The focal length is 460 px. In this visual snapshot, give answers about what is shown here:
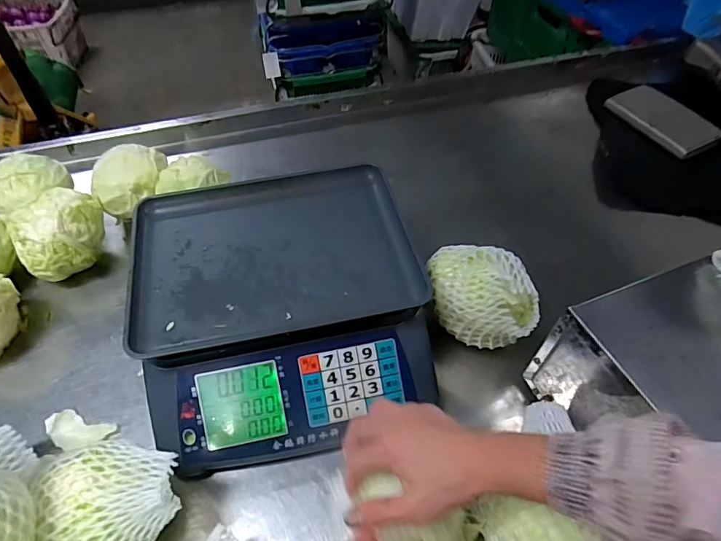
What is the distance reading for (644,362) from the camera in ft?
1.371

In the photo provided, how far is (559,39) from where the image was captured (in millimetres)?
1167

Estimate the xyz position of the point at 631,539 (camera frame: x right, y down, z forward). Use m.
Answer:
(0.164, 0.164, 0.288)

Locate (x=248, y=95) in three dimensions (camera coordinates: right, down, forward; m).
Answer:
(-0.548, -0.846, 2.184)

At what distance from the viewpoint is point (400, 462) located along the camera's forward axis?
369 mm

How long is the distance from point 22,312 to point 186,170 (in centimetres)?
30.7

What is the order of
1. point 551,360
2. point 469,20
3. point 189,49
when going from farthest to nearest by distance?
point 189,49 > point 469,20 > point 551,360

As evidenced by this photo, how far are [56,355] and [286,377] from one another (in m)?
0.338

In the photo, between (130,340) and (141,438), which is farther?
(141,438)

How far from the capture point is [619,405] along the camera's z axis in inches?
16.97

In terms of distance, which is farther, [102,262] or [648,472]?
[102,262]

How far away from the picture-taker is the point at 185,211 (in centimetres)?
57.7

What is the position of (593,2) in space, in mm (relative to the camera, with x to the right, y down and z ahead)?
(514, -594, 1045)

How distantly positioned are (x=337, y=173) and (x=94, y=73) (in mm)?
2263

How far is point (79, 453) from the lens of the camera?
0.424 meters

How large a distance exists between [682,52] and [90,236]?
1.158 metres

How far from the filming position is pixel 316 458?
1.692 feet

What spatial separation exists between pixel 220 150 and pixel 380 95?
0.338 meters

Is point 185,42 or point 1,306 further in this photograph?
point 185,42

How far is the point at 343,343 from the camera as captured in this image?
0.508 meters

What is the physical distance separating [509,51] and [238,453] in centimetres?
133.1

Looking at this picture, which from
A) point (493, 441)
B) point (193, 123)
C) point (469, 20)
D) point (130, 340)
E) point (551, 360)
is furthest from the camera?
point (469, 20)

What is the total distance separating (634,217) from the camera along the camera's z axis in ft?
2.403
